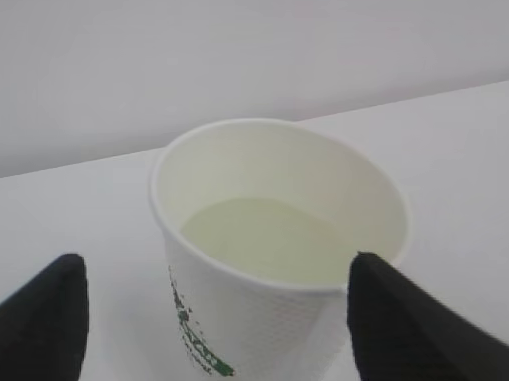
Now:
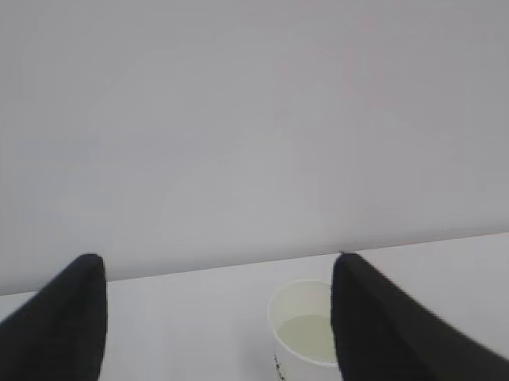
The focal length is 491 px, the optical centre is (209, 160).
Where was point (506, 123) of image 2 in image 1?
out of view
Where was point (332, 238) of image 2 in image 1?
[238, 113]
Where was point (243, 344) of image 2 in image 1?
[107, 287]
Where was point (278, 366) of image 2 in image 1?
[186, 317]
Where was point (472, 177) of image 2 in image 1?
[427, 7]
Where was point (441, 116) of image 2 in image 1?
out of view
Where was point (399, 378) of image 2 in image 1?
on the gripper
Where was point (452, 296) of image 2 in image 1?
[425, 170]
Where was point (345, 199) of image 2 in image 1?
[259, 42]
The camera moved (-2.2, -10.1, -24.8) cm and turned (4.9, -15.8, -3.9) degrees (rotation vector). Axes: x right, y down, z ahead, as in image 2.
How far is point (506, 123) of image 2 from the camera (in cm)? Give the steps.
Same point in image 1: out of view, so can't triangulate
Depth ≈ 57.2 cm
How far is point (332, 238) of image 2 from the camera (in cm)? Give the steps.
Same point in image 1: (238, 113)
Lens distortion: small
Without the rotation = (238, 113) rotated by (-4.9, 15.8, 3.9) degrees = (381, 161)
Parallax in y = 161 − 238 = -77 px
Pixels from centre = 161 − 160 = 1 px
Depth = (focal length × move down − pixels from centre × move ahead) / parallax = (491 × (-10.1) − 1 × (-24.8)) / (-77) = (-4959.1 − (-24.8)) / (-77) = -4934.3 / (-77) = 64.1 cm
